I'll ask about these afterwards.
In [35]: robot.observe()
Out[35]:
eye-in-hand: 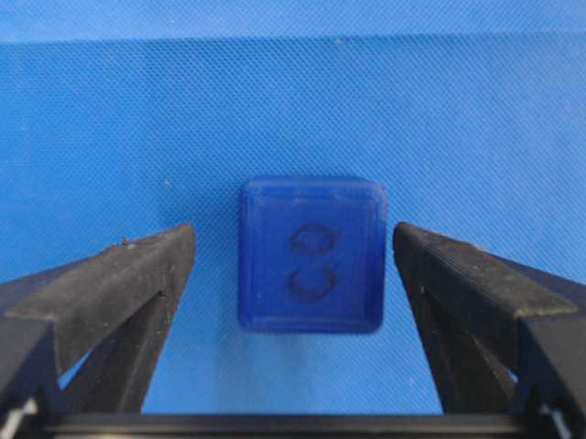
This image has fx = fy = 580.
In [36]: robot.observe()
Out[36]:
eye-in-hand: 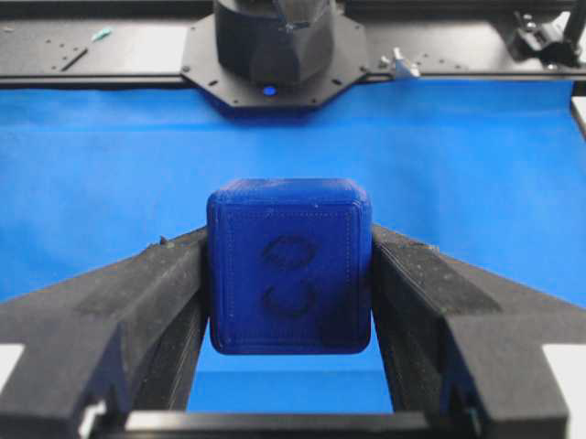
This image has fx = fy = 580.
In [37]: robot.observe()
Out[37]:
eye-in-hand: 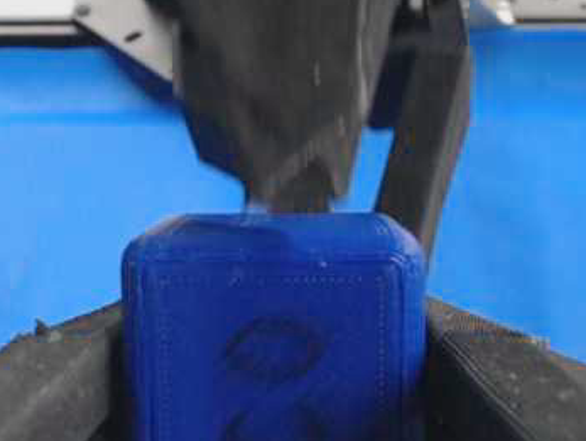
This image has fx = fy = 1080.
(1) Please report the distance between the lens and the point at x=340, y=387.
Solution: ~12.3 cm
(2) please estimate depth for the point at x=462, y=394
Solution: ~12.8 cm
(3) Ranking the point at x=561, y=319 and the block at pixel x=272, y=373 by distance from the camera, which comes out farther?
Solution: the point at x=561, y=319
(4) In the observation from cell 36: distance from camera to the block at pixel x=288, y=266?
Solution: ~12.3 cm
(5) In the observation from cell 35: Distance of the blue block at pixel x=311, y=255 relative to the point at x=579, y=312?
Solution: ~6.7 cm
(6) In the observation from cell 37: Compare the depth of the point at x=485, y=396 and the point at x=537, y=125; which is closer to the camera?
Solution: the point at x=485, y=396
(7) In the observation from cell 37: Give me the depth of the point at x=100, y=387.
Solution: ~13.1 cm
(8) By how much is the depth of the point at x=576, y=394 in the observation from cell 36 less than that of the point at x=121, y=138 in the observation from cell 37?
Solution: 50.2 cm
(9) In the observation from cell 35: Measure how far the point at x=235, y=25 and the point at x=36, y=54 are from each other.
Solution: ~6.3 cm
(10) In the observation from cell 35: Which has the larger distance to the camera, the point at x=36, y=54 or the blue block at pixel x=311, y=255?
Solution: the point at x=36, y=54
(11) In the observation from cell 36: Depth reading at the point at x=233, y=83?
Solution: ~59.4 cm
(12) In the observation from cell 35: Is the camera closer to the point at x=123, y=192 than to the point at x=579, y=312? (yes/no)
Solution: no
